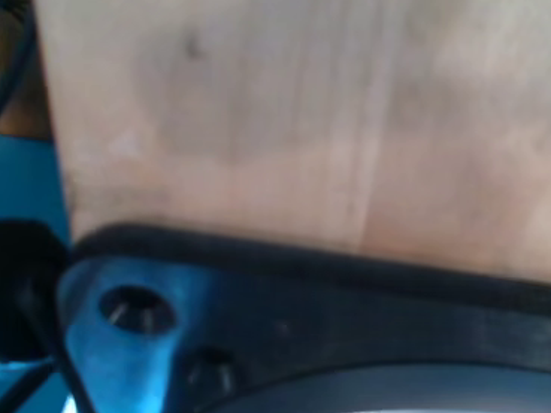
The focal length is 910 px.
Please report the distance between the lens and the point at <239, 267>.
Close to 13.1 cm.

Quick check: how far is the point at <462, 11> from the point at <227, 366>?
Best guess: 7.1 cm.

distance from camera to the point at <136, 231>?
Its depth is about 13.4 cm.

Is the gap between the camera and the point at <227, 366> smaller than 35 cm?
yes

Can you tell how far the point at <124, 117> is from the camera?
Close to 12.0 cm.

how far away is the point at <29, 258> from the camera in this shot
It's roughly 14.9 cm from the lens.

